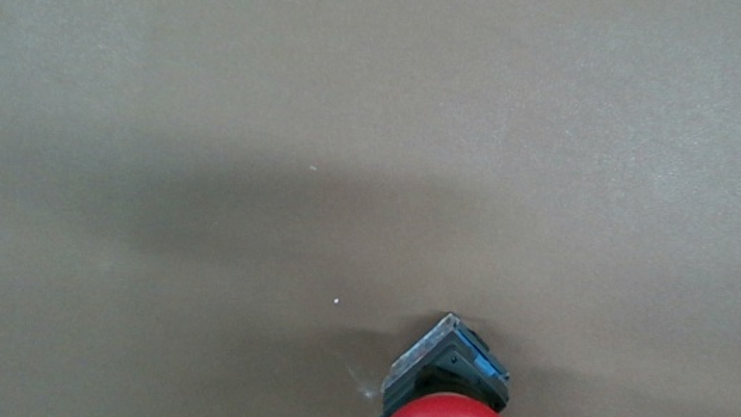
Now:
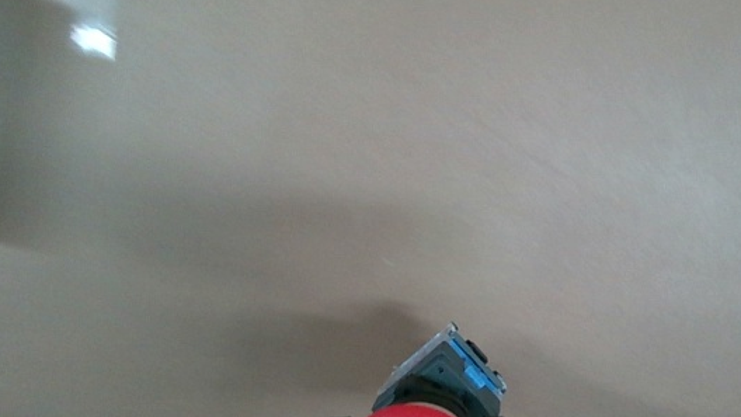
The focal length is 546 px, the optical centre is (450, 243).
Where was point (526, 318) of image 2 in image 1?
[494, 233]
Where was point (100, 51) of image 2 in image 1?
out of view
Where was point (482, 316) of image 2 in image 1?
[439, 234]
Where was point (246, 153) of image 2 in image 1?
[136, 44]
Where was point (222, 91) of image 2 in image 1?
out of view
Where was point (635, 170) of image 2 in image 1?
[621, 42]
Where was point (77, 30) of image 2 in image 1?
out of view
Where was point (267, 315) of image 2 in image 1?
[179, 244]
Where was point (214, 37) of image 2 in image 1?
out of view
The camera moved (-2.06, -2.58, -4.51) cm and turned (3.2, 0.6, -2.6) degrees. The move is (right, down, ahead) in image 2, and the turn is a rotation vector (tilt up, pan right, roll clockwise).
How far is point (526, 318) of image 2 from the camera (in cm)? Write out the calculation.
Match in image 1: (494, 233)
Lens distortion: small
Corrected for the turn = (494, 233) rotated by (-3.2, -0.6, 2.6) degrees = (488, 265)
Parallax in y = 265 − 318 = -53 px
Pixels from centre = 265 − 243 = 22 px
Depth = (focal length × move down − pixels from centre × move ahead) ÷ parallax = (546 × (-2.58) − 22 × (-4.51)) ÷ (-53) = (-1408.68 − (-99.22)) ÷ (-53) = -1309.46 ÷ (-53) = 24.7 cm
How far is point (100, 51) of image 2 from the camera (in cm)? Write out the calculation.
Match in image 1: out of view, so can't triangulate
Depth by eye ≈ 23.4 cm
